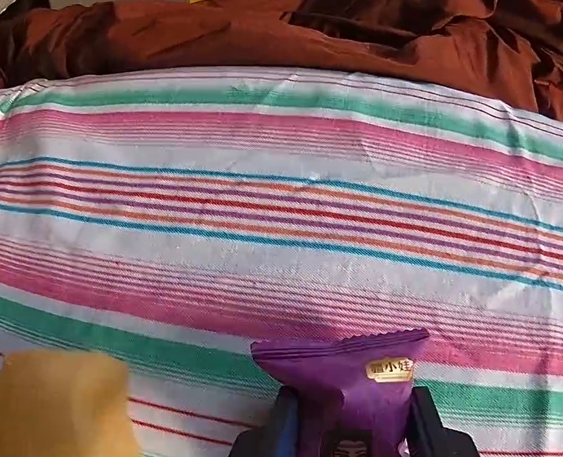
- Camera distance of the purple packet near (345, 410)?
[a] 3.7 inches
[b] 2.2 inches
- [a] 3.7 inches
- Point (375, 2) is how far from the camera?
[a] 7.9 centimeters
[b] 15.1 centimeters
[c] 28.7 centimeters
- [c] 28.7 centimeters
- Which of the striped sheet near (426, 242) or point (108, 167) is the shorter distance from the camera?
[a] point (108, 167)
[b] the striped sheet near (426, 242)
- [b] the striped sheet near (426, 242)
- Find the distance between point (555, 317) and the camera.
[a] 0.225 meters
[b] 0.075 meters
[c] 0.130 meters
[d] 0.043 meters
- [c] 0.130 meters
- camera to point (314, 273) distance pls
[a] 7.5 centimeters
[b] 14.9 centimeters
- [b] 14.9 centimeters
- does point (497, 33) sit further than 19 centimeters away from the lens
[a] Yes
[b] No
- [a] Yes
